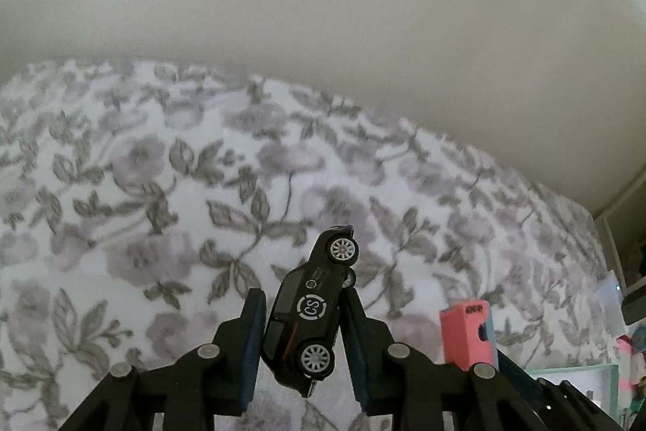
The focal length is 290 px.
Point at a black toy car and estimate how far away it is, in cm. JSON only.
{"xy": [304, 319], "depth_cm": 9.7}
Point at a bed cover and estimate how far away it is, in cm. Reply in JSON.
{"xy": [110, 208], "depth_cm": 22.8}
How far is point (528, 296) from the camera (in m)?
0.248
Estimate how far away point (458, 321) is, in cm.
14.4
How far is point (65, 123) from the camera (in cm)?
27.8
